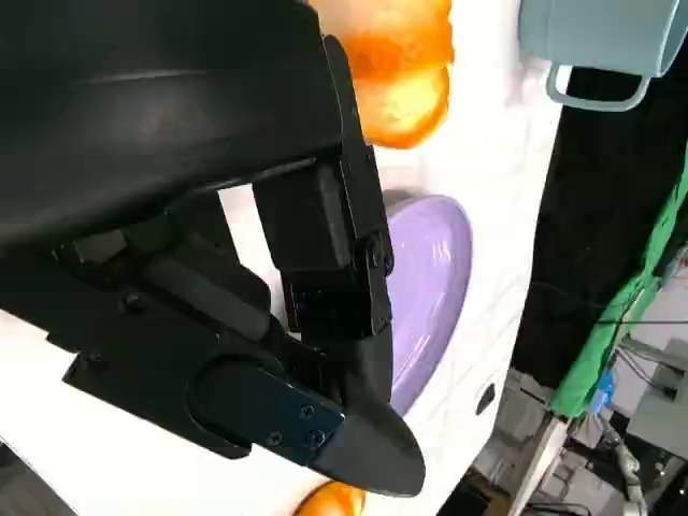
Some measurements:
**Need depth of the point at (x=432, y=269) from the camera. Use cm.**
33.1 centimeters

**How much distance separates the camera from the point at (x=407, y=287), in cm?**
31.7 centimeters

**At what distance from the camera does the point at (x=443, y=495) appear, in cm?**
71.7 centimeters

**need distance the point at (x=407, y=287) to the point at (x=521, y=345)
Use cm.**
88.2 centimeters

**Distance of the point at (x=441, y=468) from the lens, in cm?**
63.5 centimeters

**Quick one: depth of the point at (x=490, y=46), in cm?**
30.1 centimeters

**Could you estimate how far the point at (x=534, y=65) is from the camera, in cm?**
36.7 centimeters

